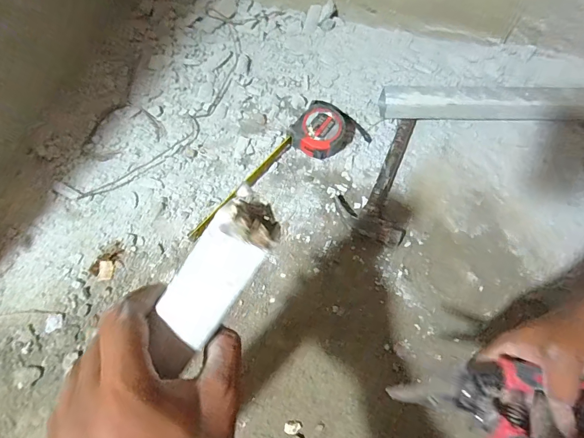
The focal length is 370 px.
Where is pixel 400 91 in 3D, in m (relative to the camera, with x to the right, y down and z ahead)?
(0.171, -0.200, 0.579)

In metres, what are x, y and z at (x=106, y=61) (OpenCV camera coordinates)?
(-0.335, -0.284, 0.666)

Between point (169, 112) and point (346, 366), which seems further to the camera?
point (169, 112)

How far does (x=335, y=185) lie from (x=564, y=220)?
0.350m

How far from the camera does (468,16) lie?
641 millimetres

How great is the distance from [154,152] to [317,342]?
39.0cm

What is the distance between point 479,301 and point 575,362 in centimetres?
22.8

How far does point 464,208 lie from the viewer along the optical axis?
0.560 m

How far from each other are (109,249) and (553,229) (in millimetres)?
656

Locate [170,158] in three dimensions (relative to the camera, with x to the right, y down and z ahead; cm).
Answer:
(-19.6, -9.7, 59.5)

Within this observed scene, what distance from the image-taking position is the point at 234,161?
23.38 inches

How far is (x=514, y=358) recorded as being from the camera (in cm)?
32.8

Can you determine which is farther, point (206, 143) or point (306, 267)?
point (206, 143)

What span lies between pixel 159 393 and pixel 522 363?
306 mm

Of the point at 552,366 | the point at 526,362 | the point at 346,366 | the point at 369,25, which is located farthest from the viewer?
the point at 369,25

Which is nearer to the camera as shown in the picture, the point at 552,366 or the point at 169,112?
the point at 552,366

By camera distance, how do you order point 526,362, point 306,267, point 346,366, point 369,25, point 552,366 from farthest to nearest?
point 369,25 > point 306,267 > point 346,366 > point 526,362 > point 552,366

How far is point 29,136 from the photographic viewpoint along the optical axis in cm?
56.1

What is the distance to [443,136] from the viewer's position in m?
0.610

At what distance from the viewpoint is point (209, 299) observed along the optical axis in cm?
20.6

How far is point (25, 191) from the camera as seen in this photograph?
545 millimetres

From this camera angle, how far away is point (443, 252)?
536 millimetres

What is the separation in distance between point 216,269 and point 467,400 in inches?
9.85
